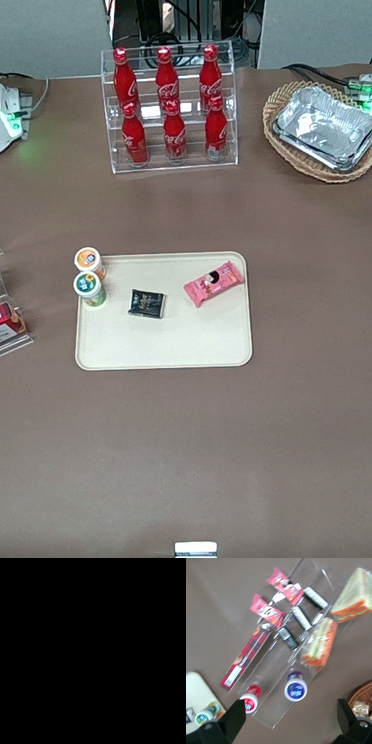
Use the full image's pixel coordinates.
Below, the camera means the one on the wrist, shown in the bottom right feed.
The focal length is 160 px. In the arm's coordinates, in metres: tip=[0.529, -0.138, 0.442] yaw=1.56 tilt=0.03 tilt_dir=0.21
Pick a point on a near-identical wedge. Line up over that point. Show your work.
Near-identical wedge: at (354, 596)
Going straight down, the gripper lands at: (299, 648)
Offset right in the picture: about 0.133 m
Offset up in the picture: about 0.133 m
Picture right, in the arm's axes = (cos(yaw), sin(yaw)) = (cos(1.56), sin(1.56)) = (0.011, 1.000)
Picture up, in the arm's axes = (-sin(yaw), cos(yaw)) = (-1.000, 0.011)
Move = offset right * picture right + offset up * picture up = 0.133 * (0.011, 1.000) + 0.133 * (-1.000, 0.011) = (-0.132, 0.134) m
Target = tip + move = (0.529, -0.138) + (-0.132, 0.134) = (0.397, -0.004) m
Length of the move = sqrt((-0.132)^2 + 0.134^2) = 0.188 m
Already lined up (within 0.02 m)? 0.188 >= 0.02, so no
